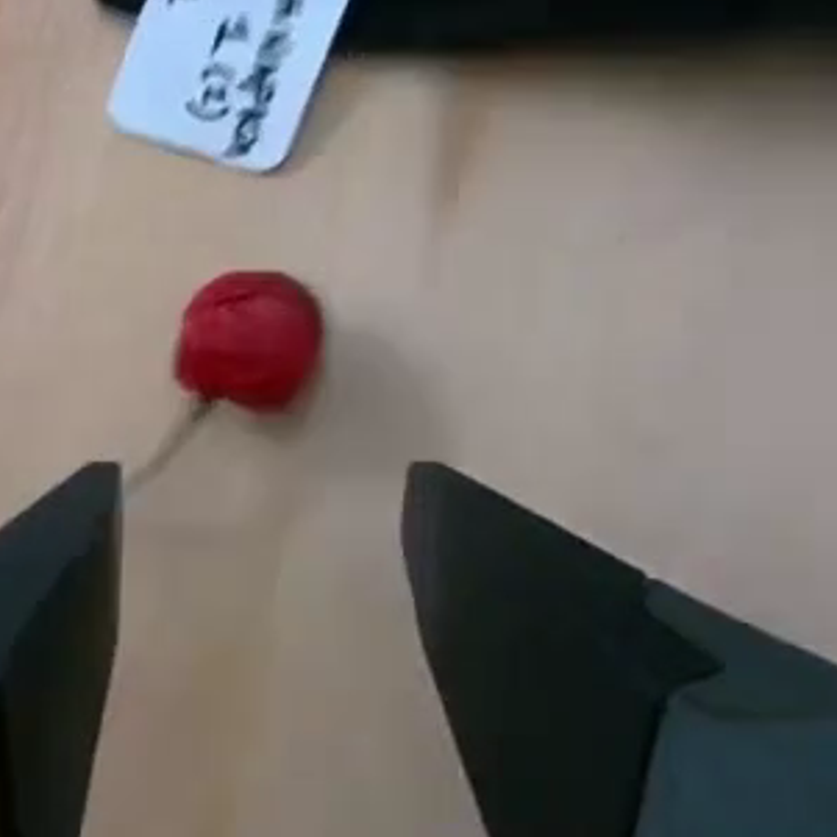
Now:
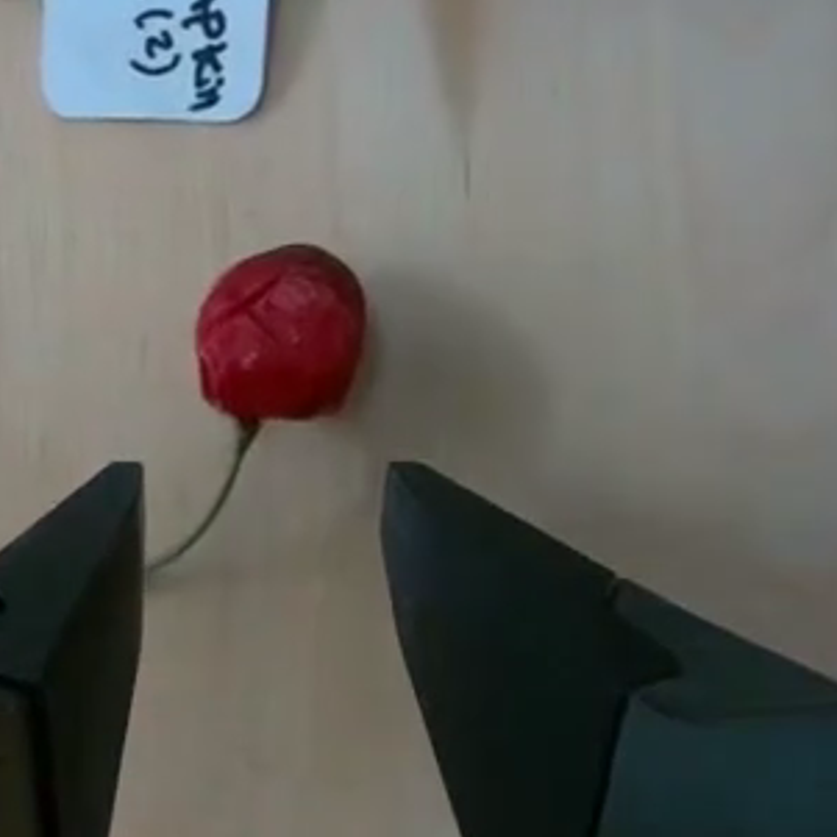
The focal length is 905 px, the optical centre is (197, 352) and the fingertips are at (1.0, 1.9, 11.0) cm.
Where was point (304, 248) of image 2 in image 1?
[287, 277]
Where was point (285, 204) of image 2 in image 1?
[279, 242]
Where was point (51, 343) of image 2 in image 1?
[52, 299]
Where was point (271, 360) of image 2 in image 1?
[240, 350]
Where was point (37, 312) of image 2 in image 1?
[48, 272]
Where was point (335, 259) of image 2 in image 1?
[309, 291]
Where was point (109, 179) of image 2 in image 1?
[141, 186]
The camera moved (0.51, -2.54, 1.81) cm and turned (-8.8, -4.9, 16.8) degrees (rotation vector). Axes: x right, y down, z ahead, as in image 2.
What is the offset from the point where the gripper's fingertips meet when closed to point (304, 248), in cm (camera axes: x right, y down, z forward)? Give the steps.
In image 1: (287, 277)
Lens distortion: small
With the camera's turn undone = (287, 277) rotated by (8.8, 4.9, -16.8) degrees = (321, 99)
Shift in y = 99 - 248 = -149 px
Pixels from centre = 99 - 352 = -253 px
Depth = (focal length × move down - pixels from centre × move ahead) / shift = (905 × (-2.54) - (-253) × 1.81) / (-149) = (-2298.7 - (-457.93)) / (-149) = -1840.77 / (-149) = 12.4 cm
Right of the camera = (x - centre x) × depth / focal length = (304 - 197) × 12.4 / 905 = 1.5 cm
Down from the camera = (y - centre y) × depth / focal length = (248 - 352) × 12.4 / 905 = -1.4 cm
From the fingertips = (right, down, depth) - fingertips = (1.5, -1.4, 12.4) - (1.0, 1.9, 11.0) = (0.5, -3.3, 1.4) cm
Is that point where the fingertips would close? no
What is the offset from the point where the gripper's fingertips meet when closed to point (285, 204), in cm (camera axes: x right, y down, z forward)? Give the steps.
In image 1: (279, 242)
Lens distortion: small
With the camera's turn undone = (279, 242) rotated by (8.8, 4.9, -16.8) degrees = (303, 65)
Shift in y = 65 - 204 = -139 px
Pixels from centre = 65 - 352 = -287 px
Depth = (focal length × move down - pixels from centre × move ahead) / shift = (905 × (-2.54) - (-287) × 1.81) / (-139) = (-2298.7 - (-519.47)) / (-139) = -1779.23 / (-139) = 12.8 cm
Right of the camera = (x - centre x) × depth / focal length = (285 - 197) × 12.8 / 905 = 1.2 cm
Down from the camera = (y - centre y) × depth / focal length = (204 - 352) × 12.8 / 905 = -2.1 cm
From the fingertips = (right, down, depth) - fingertips = (1.2, -2.1, 12.8) - (1.0, 1.9, 11.0) = (0.2, -4.0, 1.8) cm
Is that point where the fingertips would close? no
